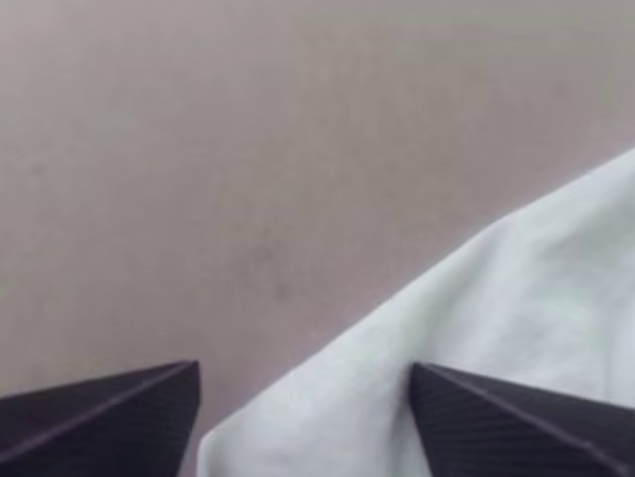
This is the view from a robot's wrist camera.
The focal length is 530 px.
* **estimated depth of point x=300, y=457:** 11 cm
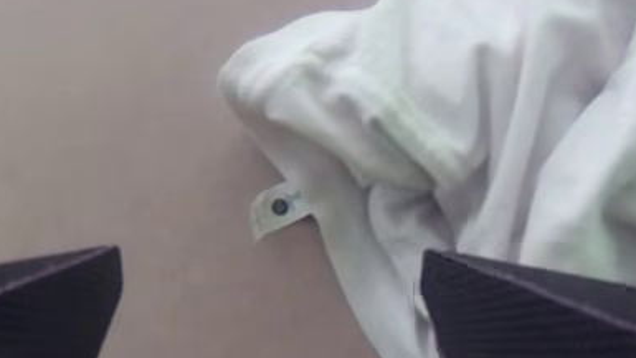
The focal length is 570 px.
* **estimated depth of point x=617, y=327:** 6 cm
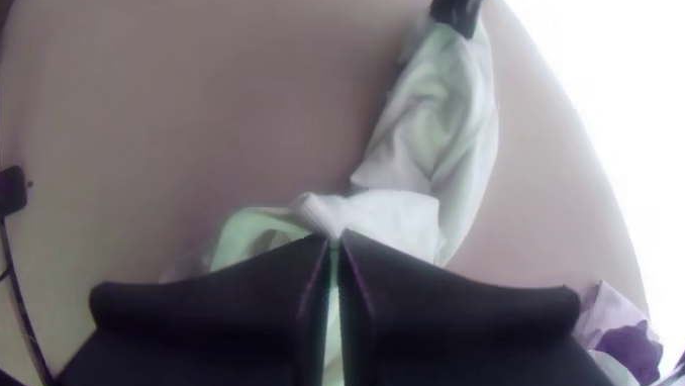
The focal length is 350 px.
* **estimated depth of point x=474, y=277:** 34 cm
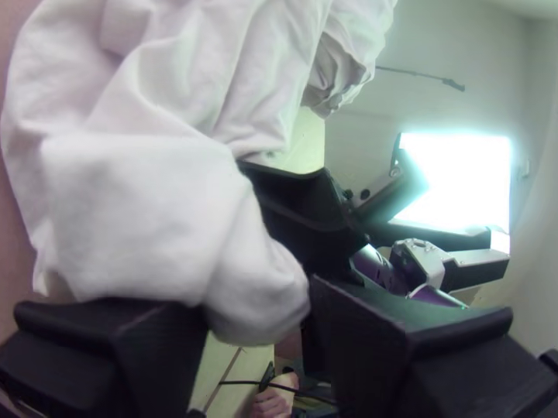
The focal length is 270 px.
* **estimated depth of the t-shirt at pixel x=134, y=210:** 6 cm
